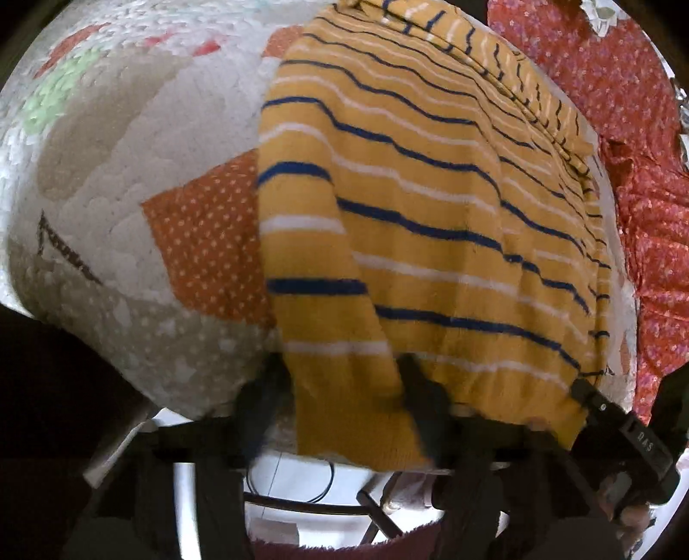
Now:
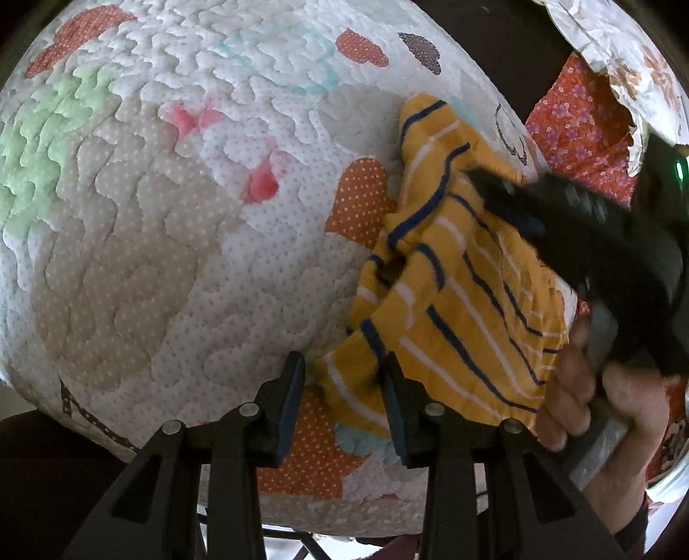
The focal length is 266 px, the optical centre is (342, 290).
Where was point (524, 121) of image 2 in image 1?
[487, 24]
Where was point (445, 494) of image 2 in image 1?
on the gripper
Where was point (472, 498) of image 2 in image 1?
on the gripper
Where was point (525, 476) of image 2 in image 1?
on the gripper
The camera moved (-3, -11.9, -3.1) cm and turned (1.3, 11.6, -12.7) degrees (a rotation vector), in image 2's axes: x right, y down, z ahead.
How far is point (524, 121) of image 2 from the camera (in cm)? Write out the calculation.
In image 1: (487, 24)
Lens distortion: too large to triangulate
Estimated depth: about 37.8 cm
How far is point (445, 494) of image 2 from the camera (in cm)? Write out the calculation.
In image 1: it moves with the camera, so can't triangulate
Estimated depth: about 4.3 cm
